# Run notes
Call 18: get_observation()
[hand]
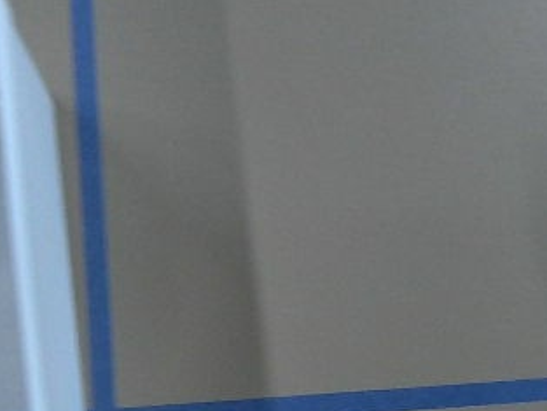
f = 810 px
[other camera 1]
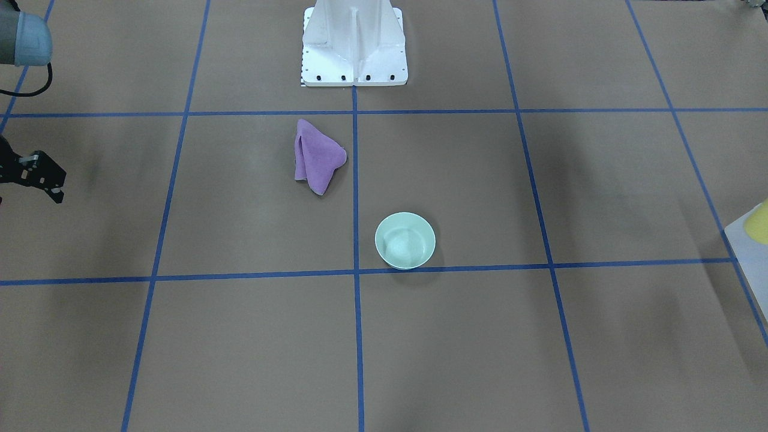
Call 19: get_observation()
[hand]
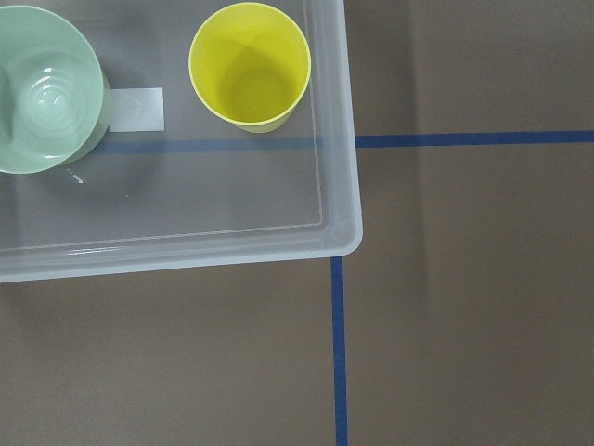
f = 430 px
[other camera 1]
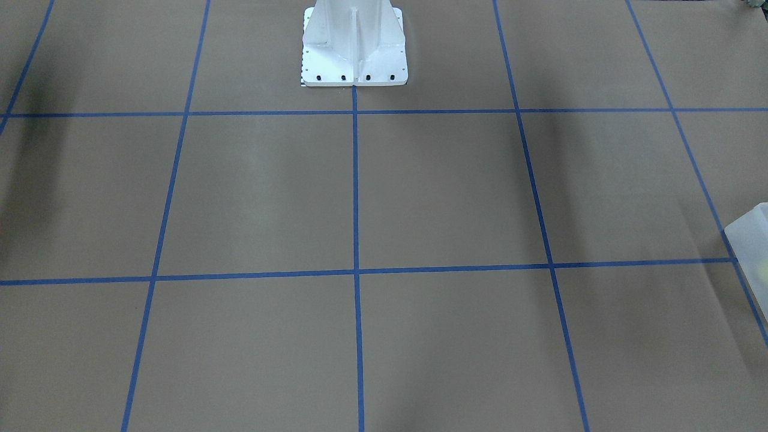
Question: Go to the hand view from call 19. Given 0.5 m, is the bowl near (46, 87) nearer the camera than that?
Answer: yes

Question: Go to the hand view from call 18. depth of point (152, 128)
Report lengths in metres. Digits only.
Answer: 0.366

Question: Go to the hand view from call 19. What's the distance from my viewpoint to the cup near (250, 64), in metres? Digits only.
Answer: 0.336

